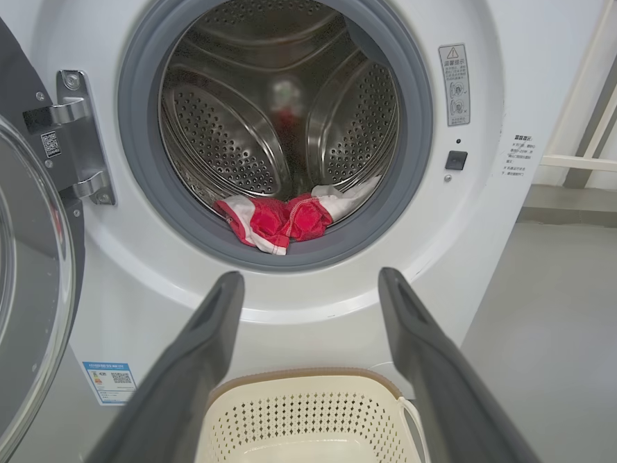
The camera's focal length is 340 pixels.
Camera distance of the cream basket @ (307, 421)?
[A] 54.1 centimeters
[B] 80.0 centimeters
[A]

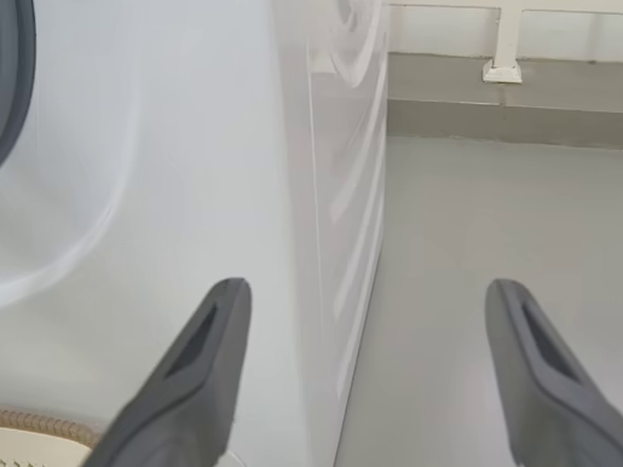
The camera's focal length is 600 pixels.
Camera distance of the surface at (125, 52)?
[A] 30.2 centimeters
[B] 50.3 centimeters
[A]

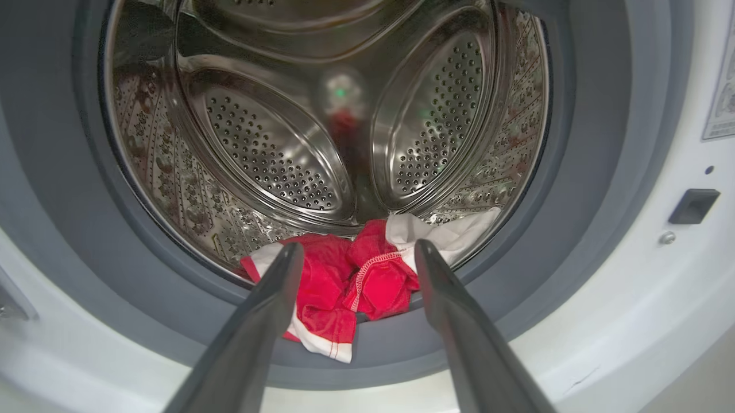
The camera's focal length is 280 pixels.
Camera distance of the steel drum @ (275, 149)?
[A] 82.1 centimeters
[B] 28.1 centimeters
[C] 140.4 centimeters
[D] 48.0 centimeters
[D]

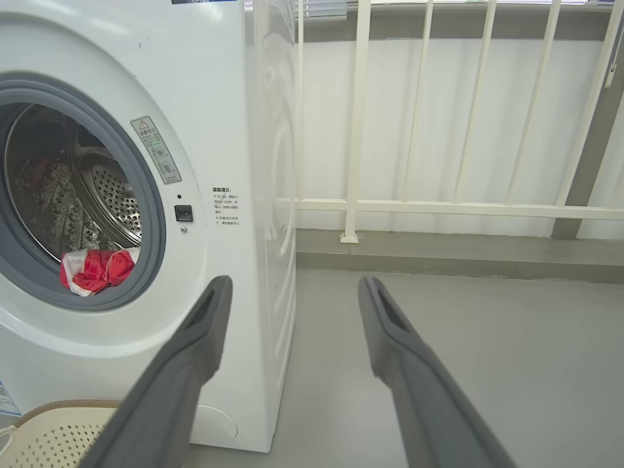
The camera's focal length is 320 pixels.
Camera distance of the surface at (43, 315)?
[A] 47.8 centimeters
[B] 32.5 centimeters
[A]

